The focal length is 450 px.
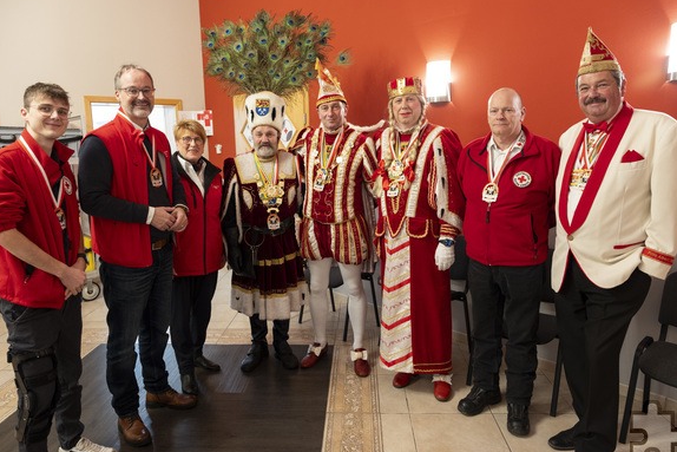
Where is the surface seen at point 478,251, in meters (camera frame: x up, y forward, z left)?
(-0.14, 2.35, -0.73)

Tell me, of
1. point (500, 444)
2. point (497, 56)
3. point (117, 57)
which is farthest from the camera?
point (117, 57)

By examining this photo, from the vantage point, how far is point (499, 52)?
3414mm

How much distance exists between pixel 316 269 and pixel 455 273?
3.39 ft

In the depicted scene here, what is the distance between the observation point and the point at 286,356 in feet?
10.2

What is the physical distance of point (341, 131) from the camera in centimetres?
284

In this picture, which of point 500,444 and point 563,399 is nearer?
point 500,444

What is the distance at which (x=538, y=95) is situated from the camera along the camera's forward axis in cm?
322

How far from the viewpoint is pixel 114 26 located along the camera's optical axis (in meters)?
6.30

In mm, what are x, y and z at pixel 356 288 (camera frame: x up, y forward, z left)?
(-417, 2988, -122)

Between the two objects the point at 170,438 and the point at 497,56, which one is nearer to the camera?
the point at 170,438

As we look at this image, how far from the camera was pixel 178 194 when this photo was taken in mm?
2355

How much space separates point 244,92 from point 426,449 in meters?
3.54

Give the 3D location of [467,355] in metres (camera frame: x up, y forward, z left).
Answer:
(-0.95, 3.30, -0.95)

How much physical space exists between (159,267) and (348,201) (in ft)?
3.79

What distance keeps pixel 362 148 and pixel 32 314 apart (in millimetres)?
1897

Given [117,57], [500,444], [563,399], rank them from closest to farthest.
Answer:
[500,444]
[563,399]
[117,57]

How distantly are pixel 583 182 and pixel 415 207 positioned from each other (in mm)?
878

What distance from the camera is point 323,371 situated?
3.06m

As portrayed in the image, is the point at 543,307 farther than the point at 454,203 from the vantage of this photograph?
Yes

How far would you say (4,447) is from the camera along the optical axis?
225 centimetres

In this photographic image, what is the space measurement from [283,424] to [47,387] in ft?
3.89

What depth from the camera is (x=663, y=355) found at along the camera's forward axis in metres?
2.10
